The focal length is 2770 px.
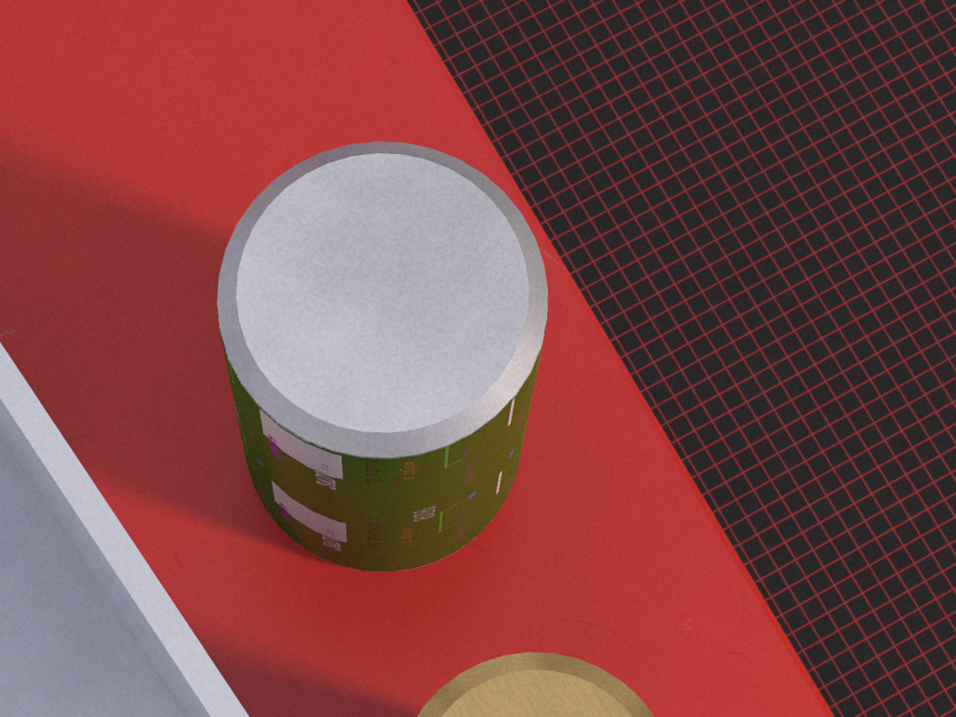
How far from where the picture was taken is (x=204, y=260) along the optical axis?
2.218 feet

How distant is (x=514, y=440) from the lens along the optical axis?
597 mm

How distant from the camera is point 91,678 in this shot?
644 mm

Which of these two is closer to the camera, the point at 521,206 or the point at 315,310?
the point at 315,310

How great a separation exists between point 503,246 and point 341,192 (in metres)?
0.034

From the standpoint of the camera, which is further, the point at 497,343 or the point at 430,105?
the point at 430,105

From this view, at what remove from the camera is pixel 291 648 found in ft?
2.135

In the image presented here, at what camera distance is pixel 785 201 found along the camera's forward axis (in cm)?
163.6

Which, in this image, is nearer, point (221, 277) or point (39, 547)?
point (221, 277)

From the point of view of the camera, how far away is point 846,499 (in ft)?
5.210

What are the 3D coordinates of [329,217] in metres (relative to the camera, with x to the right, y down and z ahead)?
(-0.030, -0.028, 0.552)

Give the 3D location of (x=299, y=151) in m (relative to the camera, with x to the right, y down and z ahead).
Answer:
(-0.044, -0.051, 0.685)

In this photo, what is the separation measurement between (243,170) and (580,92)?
3.220ft

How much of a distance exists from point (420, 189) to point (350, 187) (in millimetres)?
14

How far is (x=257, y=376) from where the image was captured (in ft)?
1.783

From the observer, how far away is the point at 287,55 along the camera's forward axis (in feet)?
2.268

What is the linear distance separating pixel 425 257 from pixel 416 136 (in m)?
0.141
